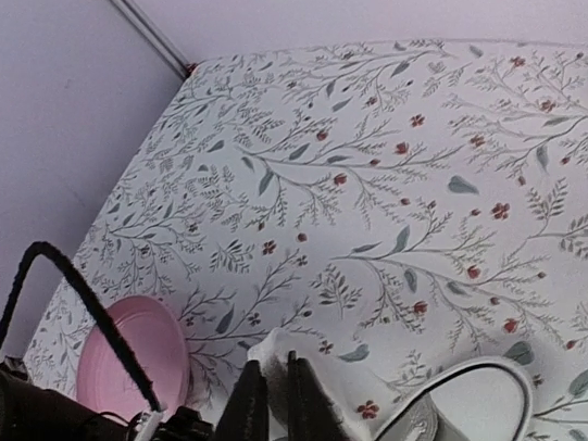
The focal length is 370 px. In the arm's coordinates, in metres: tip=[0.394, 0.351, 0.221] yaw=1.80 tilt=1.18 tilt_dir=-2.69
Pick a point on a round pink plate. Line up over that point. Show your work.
Round pink plate: at (151, 329)
Going straight down, the gripper lands at: (406, 400)
Gap right in the picture ≈ -0.280 m
Gap up in the picture ≈ 0.103 m
Picture right, in the arm's axes = (cos(yaw), sin(yaw)) = (cos(1.80), sin(1.80)) = (-0.227, 0.974)
Picture up, in the arm's axes = (-sin(yaw), cos(yaw)) = (-0.974, -0.227)
Move = gap right * picture right + gap up * picture up = -0.280 * (-0.227, 0.974) + 0.103 * (-0.974, -0.227) = (-0.037, -0.296) m
Goal = tip + move = (0.394, 0.351) + (-0.037, -0.296) = (0.357, 0.055) m
Length of the move = sqrt((-0.037)^2 + (-0.296)^2) = 0.298 m
Lined up before the move (within 0.02 m)? 0.298 >= 0.02, so no
